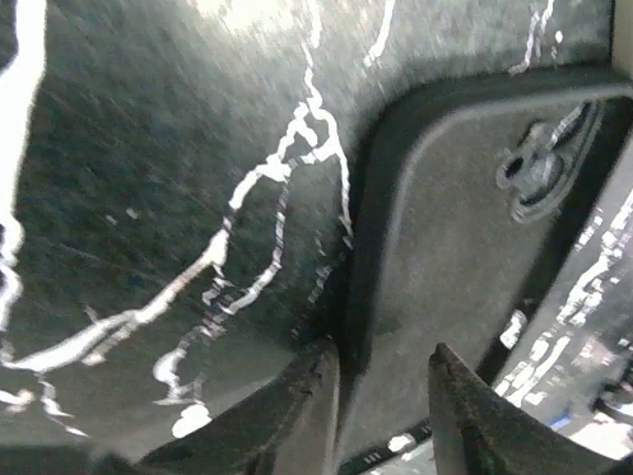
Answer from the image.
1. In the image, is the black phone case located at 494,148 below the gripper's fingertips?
No.
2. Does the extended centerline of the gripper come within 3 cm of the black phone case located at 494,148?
No
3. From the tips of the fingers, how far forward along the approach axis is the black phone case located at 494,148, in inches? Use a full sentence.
Along the gripper's pointing direction, the black phone case located at 494,148 lies ahead of the fingertips by 0.9 in.
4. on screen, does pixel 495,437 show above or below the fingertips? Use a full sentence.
Pixel 495,437 appears below the fingertips in the image.
